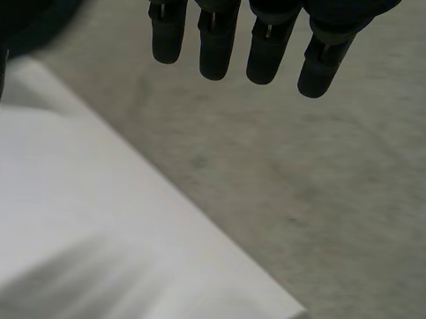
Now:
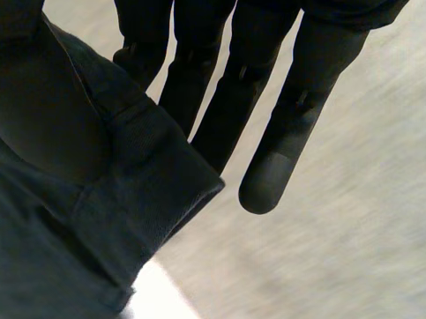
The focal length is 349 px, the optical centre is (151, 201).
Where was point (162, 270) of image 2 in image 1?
[188, 200]
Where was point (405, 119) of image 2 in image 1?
out of view
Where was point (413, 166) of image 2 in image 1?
out of view
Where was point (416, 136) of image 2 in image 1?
out of view
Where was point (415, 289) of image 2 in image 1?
out of view
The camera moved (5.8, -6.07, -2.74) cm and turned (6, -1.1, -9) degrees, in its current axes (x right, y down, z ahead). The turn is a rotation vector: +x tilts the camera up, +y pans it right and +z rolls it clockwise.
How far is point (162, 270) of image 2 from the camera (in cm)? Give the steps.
In image 1: (188, 200)
Lens distortion: small
With the camera's turn undone = (188, 200) rotated by (-6, 1.1, 9) degrees = (192, 243)
Shift in x = 192 - 162 = 30 px
Pixels from centre = 192 - 151 = 41 px
Depth = (focal length × move right - pixels from centre × move ahead) / shift = (349 × 5.8 - 41 × (-2.74)) / 30 = (2024.2 - (-112.34)) / 30 = 2136.54 / 30 = 71.2 cm
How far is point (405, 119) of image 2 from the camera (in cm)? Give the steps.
In image 1: out of view, so can't triangulate
Estimated depth ≈ 56.3 cm
